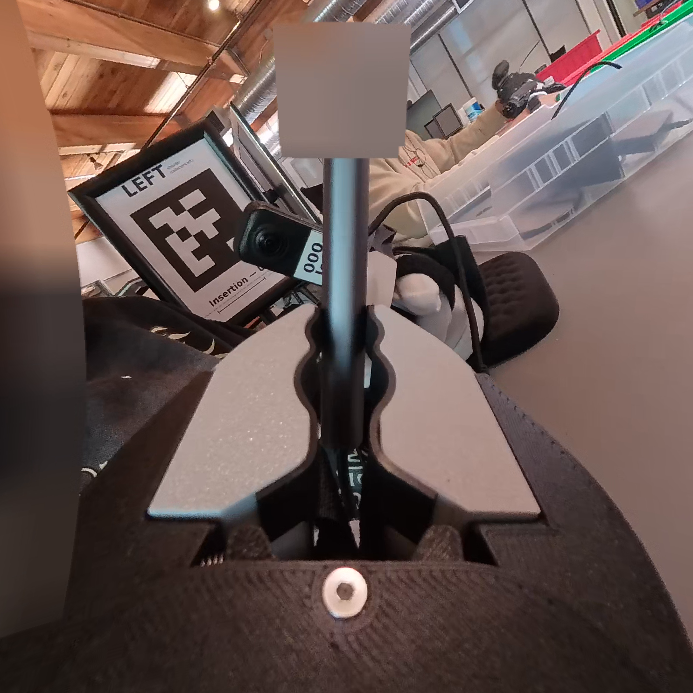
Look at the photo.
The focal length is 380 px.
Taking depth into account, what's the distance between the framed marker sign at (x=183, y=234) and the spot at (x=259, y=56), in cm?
548.5cm
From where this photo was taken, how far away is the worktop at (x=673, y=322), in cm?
20.6cm
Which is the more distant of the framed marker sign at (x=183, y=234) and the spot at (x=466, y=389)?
the framed marker sign at (x=183, y=234)
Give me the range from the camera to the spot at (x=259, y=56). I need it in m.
4.695m
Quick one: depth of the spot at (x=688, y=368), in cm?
17.7cm
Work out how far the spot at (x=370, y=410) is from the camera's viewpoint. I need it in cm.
13.8cm
